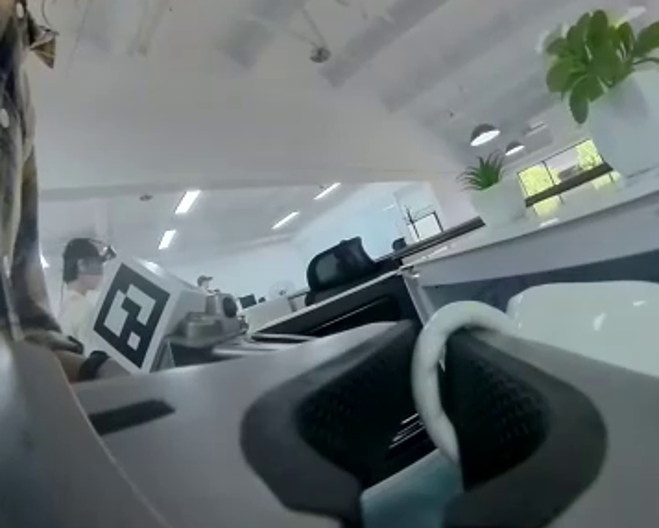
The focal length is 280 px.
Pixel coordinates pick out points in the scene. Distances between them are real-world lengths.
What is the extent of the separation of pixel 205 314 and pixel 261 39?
130.35 inches

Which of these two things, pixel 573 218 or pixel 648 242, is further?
pixel 573 218

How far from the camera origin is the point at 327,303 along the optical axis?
0.341 metres

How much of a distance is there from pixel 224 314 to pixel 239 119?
3200 mm

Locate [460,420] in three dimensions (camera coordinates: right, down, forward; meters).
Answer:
(0.044, 0.062, 0.097)

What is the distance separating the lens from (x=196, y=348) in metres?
0.202

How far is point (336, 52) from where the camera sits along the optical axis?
113.76 inches

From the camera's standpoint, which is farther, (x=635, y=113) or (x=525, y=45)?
(x=525, y=45)

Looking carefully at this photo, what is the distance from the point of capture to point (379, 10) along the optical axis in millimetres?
2291

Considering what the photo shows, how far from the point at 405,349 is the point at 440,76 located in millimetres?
4664

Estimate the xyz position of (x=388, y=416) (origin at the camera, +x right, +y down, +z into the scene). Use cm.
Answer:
(1.8, 5.6, 10.0)

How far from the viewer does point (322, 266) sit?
133.5 cm

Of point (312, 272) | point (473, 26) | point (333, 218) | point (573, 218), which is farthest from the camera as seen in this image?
point (333, 218)

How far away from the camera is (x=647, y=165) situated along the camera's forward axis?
0.098 m

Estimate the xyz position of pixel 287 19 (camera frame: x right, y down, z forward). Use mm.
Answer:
(-638, -2372, 2261)

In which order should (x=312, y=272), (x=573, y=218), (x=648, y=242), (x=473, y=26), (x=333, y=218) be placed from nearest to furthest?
(x=648, y=242) < (x=573, y=218) < (x=312, y=272) < (x=473, y=26) < (x=333, y=218)

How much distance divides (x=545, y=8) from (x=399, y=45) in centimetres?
221.9

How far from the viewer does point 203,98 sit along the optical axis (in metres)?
2.605

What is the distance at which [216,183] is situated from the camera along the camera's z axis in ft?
9.183

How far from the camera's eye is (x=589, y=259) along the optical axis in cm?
11.7

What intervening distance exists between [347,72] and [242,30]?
1.543 metres

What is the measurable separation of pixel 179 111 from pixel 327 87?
84.09 inches
